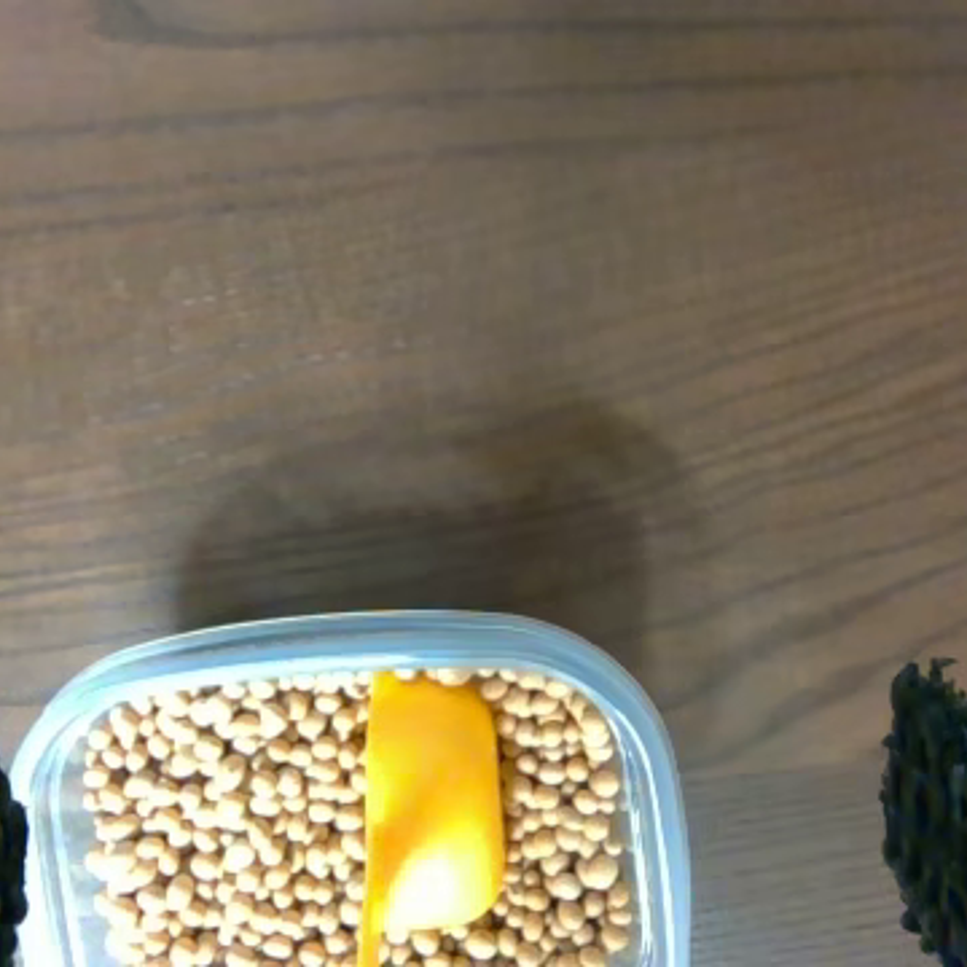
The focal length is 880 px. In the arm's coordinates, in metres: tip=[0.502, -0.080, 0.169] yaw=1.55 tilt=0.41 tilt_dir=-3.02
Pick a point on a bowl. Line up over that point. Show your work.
Bowl: pixel (388, 640)
Spot straight below the gripper: (451, 615)
Gap right in the picture ≈ -0.015 m
Gap up in the picture ≈ -0.005 m
Picture right, in the arm's axes = (cos(yaw), sin(yaw)) = (cos(1.55), sin(1.55)) = (0.021, 1.000)
Picture up, in the arm's axes = (-sin(yaw), cos(yaw)) = (-1.000, 0.021)
Move = gap right · picture right + gap up · picture up = -0.015 · (0.021, 1.000) + (-0.005) · (-1.000, 0.021) = (0.005, -0.015) m
Target = tip + move = (0.502, -0.080) + (0.005, -0.015) = (0.507, -0.095) m
Distance to move = √(0.005² + (-0.015)²) = 0.016 m
Lined up to begin with (within 0.02 m)? 0.016 < 0.02, so yes
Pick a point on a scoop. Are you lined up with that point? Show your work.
Scoop: pixel (436, 815)
Spot straight below the gripper: (451, 615)
Gap right in the picture ≈ -0.003 m
Gap up in the picture ≈ -0.046 m
Picture right, in the arm's axes = (cos(yaw), sin(yaw)) = (cos(1.55), sin(1.55)) = (0.021, 1.000)
Picture up, in the arm's axes = (-sin(yaw), cos(yaw)) = (-1.000, 0.021)
Move = gap right · picture right + gap up · picture up = -0.003 · (0.021, 1.000) + (-0.046) · (-1.000, 0.021) = (0.046, -0.004) m
Target = tip + move = (0.502, -0.080) + (0.046, -0.004) = (0.548, -0.084) m
Distance to move = √(0.046² + (-0.004)²) = 0.046 m
Lined up (within 0.02 m)? 0.046 ≥ 0.02, so no
